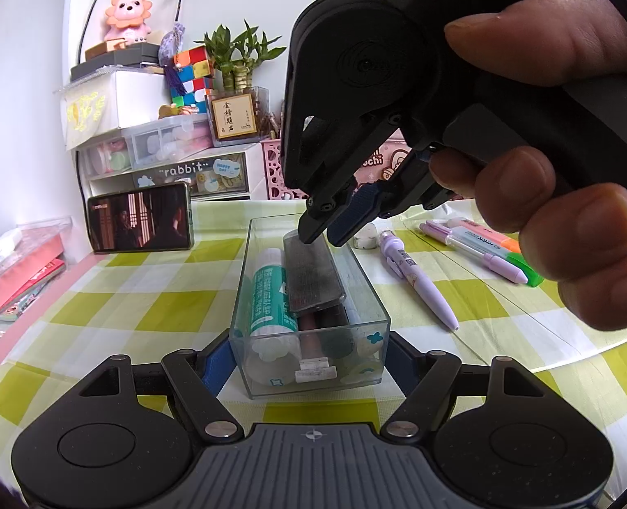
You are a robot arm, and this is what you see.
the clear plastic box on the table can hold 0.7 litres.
1. What's the camera depth reading for the phone at pixel (x=141, y=222) in cm?
31.9 centimeters
2. Is point (x=338, y=65) less than 16 centimeters out from the lens? (yes/no)
yes
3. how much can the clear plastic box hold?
the clear plastic box can hold 0.7 litres.
4. Which is at a greater distance from the camera, the purple pen at pixel (x=417, y=278) or point (x=348, y=473)?
the purple pen at pixel (x=417, y=278)
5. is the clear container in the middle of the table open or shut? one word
open
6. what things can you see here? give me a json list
["clear plastic box", "glue stick", "grey translucent case", "phone", "pens", "checkered tablecloth", "puzzle cube", "potted plant", "storage drawers", "pink lion toy", "hand", "gripper"]
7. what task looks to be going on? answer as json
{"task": "using a hand-held gripper to put a small item into a container or take one out"}
8. Note to self: check how much farther point (x=151, y=198) is from the camera than point (x=490, y=310). (Unit: cm)
11.8 centimeters
